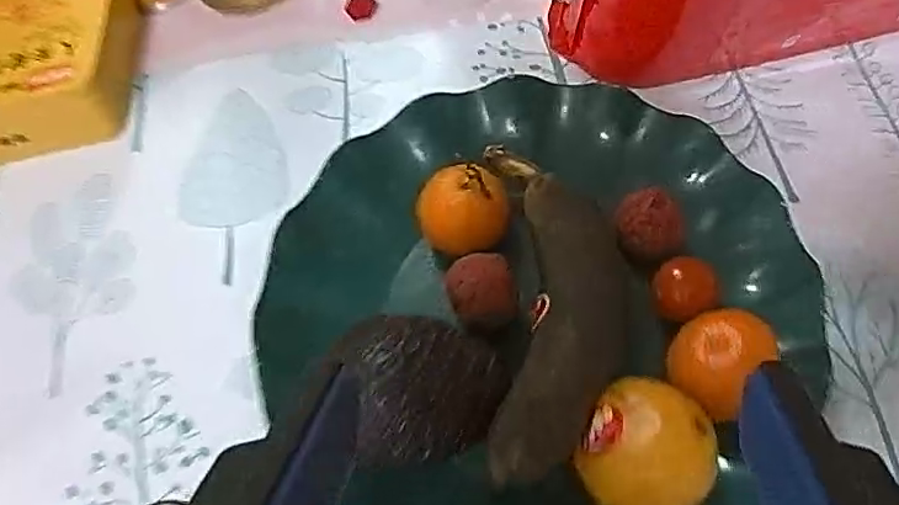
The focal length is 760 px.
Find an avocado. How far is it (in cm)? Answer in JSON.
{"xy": [423, 392], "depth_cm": 24.8}
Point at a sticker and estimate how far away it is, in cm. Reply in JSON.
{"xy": [606, 428], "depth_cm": 25.1}
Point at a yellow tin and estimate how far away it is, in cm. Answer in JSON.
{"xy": [3, 78], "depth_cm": 32.4}
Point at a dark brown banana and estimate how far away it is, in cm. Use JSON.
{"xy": [564, 324], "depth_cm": 27.6}
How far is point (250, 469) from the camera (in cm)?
8.8
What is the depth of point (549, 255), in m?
0.301
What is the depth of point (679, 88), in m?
0.399
